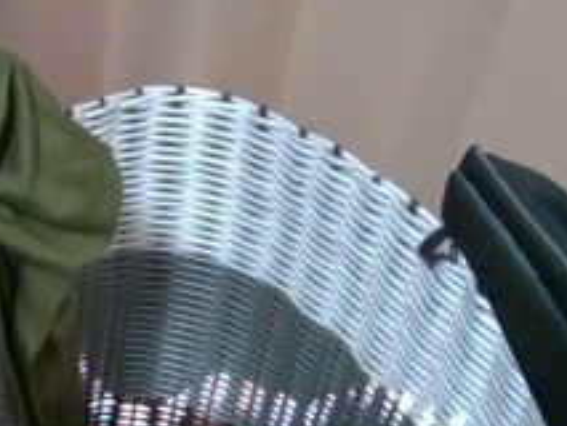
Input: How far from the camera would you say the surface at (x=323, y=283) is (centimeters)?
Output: Approximately 63.9 centimeters
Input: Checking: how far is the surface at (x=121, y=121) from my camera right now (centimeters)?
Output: Approximately 65.7 centimeters
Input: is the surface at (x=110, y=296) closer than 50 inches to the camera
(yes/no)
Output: Yes
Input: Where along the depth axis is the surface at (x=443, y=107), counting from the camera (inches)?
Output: Approximately 32.9 inches
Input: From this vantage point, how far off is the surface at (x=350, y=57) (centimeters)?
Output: Approximately 77.8 centimeters
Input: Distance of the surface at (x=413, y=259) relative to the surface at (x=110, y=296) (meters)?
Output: Approximately 0.254 meters
